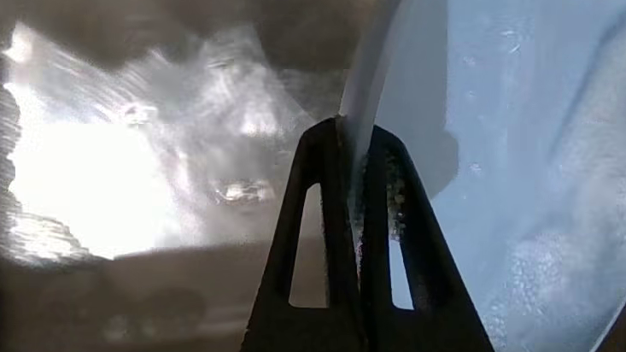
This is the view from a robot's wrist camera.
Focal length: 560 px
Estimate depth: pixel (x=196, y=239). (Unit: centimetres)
34.2
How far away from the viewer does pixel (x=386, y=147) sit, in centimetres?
11.8
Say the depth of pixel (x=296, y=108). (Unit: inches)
13.7
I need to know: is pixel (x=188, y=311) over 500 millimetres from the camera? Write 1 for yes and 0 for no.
0
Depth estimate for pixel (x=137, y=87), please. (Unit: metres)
0.307
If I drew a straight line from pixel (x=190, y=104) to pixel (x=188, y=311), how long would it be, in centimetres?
12.9
